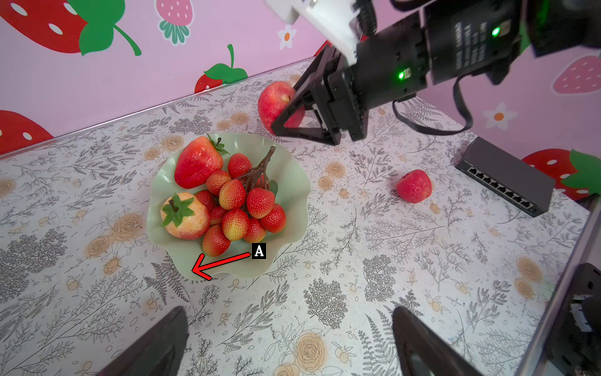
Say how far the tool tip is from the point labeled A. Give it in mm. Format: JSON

{"value_mm": 205}

